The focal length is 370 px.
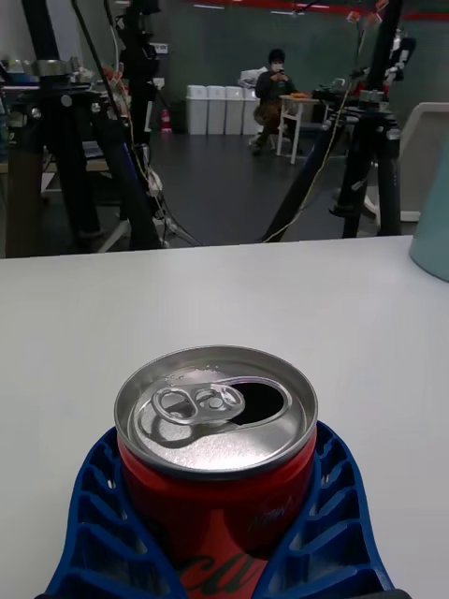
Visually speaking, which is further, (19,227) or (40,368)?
(19,227)

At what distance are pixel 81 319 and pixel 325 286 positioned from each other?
0.779 feet

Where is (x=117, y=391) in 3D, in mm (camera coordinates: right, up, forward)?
(-70, -60, 245)

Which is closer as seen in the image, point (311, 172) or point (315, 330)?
point (315, 330)

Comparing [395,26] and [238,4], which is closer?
[395,26]

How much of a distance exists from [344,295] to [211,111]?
6.602 meters

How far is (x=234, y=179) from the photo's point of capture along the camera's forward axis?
4.059m

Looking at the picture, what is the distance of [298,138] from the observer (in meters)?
4.934

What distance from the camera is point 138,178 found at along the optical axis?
0.621 metres

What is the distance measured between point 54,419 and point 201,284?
0.191m

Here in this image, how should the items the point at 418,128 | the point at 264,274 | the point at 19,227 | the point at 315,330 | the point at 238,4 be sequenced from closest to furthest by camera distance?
the point at 315,330
the point at 264,274
the point at 19,227
the point at 418,128
the point at 238,4

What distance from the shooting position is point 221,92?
6.065 meters

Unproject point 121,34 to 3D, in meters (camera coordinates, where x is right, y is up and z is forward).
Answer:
(-0.155, 0.409, 0.556)

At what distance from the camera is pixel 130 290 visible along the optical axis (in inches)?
13.93

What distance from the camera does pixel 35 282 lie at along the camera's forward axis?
1.179 feet

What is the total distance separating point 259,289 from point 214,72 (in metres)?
6.821

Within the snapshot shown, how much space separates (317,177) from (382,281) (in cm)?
45.9

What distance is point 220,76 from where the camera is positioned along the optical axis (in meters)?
6.071

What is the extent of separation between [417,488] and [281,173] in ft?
14.800

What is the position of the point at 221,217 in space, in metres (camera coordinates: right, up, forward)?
(-0.010, 0.696, 3.054)

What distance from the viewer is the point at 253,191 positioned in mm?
3692

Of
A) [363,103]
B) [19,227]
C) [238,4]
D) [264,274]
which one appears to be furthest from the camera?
[238,4]

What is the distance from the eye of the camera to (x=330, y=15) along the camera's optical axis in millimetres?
5906
